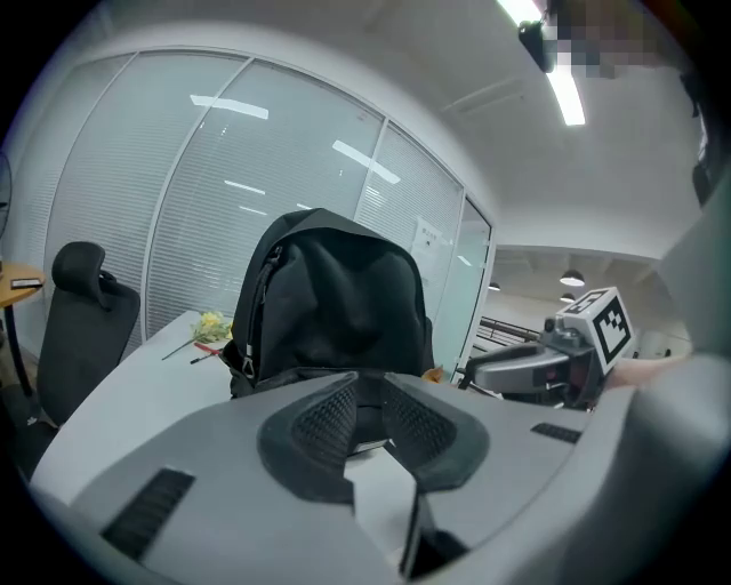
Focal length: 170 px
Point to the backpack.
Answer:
331,296
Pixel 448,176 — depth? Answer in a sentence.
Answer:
Pixel 448,176 sits about 4.7 feet away.
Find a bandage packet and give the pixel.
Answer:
I don't see the bandage packet anywhere in the frame.
